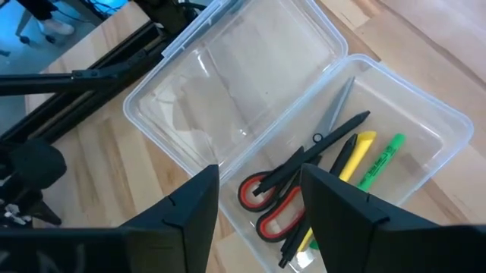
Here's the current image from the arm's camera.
Along the gripper's pointing direction, the black pen at <326, 144> lies ahead of the fingertips by 14cm.
In the photo, the black pen at <326, 144> is found to the right of the gripper.
Straight-line range from the fingertips to the yellow marker at <353, 155>: 17cm.
Only counting the approach direction, the green marker at <380, 158> is forward of the fingertip plane by 12cm.
Compared with the jaws, the green marker at <380, 158> is off to the right.
